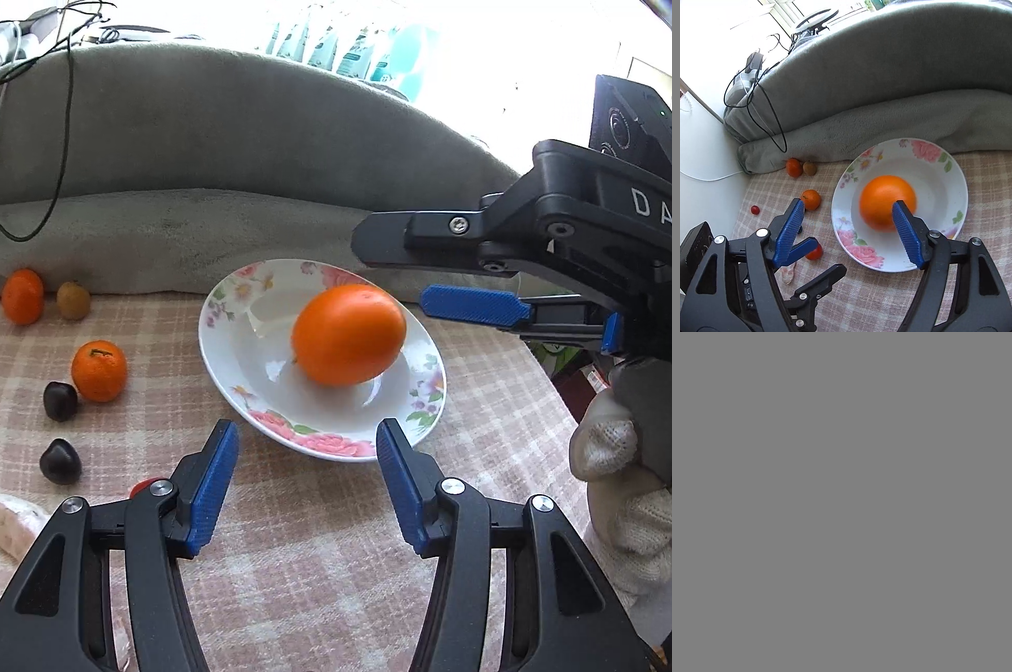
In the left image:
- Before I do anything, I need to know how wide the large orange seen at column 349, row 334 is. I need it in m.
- roughly 0.069m
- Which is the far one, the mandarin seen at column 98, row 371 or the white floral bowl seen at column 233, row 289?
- the white floral bowl
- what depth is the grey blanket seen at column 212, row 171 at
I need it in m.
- roughly 0.228m
